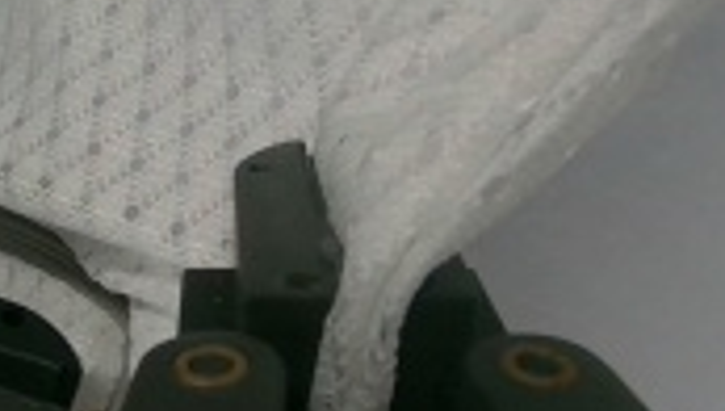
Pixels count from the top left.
Which object, the point at <722, 199> or the point at <10, 35>, has more distance to the camera?
[A] the point at <10, 35>
[B] the point at <722, 199>
Answer:
A
Let me know whether the point at <626, 224> is farther from the camera than 6 cm.
[A] Yes
[B] No
Answer:
A
What's the camera's distance to the point at <186, 18>?
[A] 7.8 cm
[B] 4.1 cm
[C] 14.7 cm
[D] 28.0 cm
Answer:
C
Say the depth of the point at <316, 232>.
[A] 16.2 cm
[B] 8.8 cm
Answer:
B
If I'm looking through this camera, how far away is the point at <236, 123>?
[A] 23.6 cm
[B] 7.3 cm
[C] 42.5 cm
[D] 13.1 cm
Answer:
D
How far away from the viewer does the point at <39, 6> sit?
[A] 6.3 cm
[B] 10.0 cm
[C] 15.9 cm
Answer:
C
